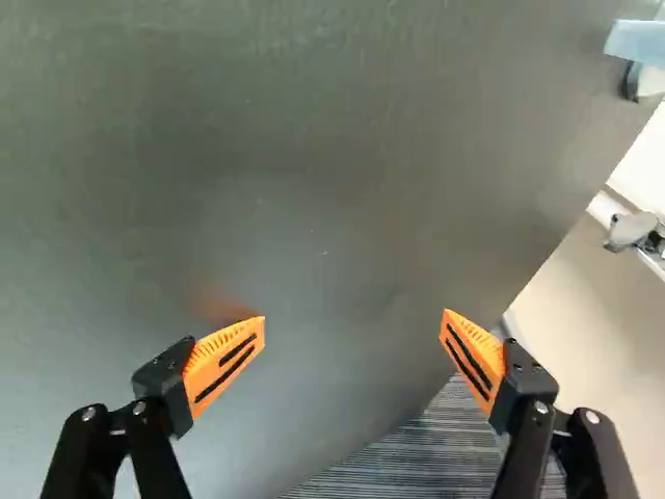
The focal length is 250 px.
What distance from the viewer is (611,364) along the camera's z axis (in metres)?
0.70

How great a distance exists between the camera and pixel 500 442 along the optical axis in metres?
0.82

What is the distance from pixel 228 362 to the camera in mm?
150

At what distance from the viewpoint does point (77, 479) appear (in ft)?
0.24

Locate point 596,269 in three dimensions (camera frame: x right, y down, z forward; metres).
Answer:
(0.811, 0.027, 0.768)

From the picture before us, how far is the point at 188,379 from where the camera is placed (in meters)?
0.11

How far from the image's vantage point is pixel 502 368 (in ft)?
0.39

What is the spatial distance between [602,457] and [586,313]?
3.294 feet

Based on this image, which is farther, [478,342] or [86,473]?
[478,342]

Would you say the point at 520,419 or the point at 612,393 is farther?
the point at 612,393

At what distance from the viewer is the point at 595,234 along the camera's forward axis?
78.4 cm

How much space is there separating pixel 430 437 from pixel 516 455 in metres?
0.94

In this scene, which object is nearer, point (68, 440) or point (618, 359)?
point (68, 440)

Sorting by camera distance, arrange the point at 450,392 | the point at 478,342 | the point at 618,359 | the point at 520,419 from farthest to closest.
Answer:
the point at 450,392, the point at 618,359, the point at 478,342, the point at 520,419

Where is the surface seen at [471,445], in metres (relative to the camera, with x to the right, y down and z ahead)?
(0.430, 0.610, 0.809)

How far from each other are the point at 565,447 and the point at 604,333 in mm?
951

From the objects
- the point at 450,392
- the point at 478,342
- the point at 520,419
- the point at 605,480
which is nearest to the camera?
the point at 605,480

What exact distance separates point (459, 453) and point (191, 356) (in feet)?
3.26

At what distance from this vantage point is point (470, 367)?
14.1cm

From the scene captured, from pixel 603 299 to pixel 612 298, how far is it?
0.090 ft

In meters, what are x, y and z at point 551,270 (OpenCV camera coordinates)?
(0.807, 0.037, 0.941)

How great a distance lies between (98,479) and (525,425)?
15.6cm

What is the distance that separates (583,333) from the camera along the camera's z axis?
79.1 centimetres
